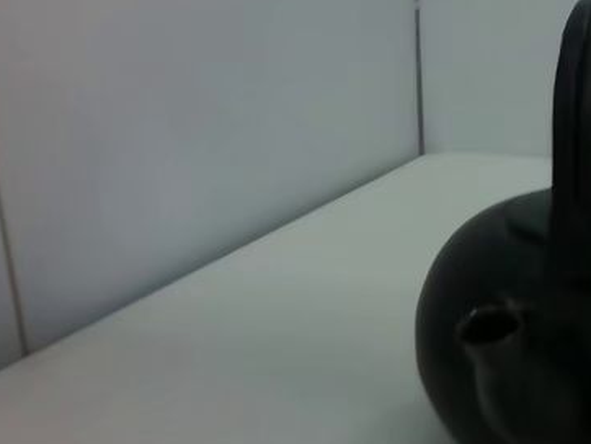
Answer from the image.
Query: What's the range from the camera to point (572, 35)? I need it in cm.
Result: roughly 28.9 cm
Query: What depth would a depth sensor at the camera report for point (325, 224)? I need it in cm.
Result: roughly 64.0 cm
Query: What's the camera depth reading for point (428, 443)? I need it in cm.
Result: roughly 36.1 cm
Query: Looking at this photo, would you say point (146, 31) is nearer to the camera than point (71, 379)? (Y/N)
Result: N
